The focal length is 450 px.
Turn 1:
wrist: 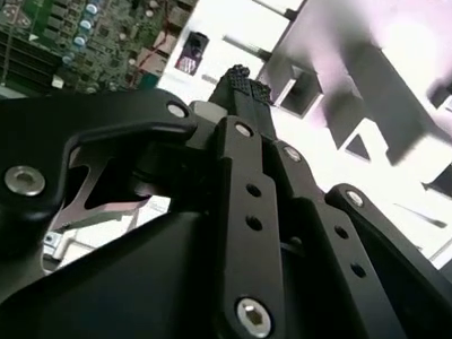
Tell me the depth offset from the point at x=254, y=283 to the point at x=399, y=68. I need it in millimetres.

around 303 millimeters

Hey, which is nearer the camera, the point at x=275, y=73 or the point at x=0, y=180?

the point at x=0, y=180

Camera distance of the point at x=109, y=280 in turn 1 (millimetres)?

around 68 millimeters

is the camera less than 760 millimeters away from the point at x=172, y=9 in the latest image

yep

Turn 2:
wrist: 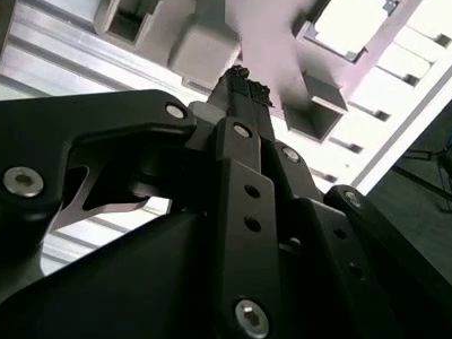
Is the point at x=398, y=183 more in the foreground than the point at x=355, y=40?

nope

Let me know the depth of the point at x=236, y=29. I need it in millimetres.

around 347 millimeters

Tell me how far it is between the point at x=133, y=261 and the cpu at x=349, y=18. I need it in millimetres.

around 303 millimeters

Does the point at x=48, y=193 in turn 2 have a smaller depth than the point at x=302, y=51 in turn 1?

yep

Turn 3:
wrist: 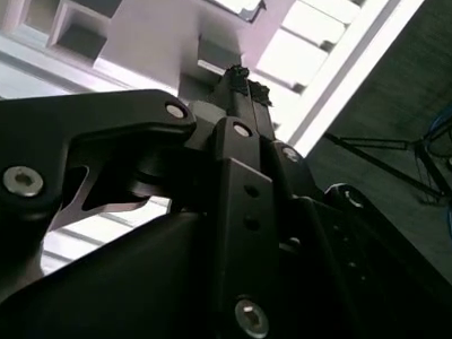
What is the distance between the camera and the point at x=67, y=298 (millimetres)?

around 62 millimeters

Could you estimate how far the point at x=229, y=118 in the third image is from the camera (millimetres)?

around 123 millimeters

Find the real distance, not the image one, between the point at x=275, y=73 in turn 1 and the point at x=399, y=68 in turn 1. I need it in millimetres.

around 104 millimeters

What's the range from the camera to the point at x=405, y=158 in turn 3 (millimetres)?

around 1387 millimeters

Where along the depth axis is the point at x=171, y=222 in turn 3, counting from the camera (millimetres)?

around 86 millimeters

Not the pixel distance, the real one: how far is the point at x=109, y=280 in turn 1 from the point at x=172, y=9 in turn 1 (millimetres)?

around 281 millimeters

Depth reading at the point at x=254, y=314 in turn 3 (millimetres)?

around 68 millimeters

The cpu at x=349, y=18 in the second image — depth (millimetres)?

around 327 millimeters

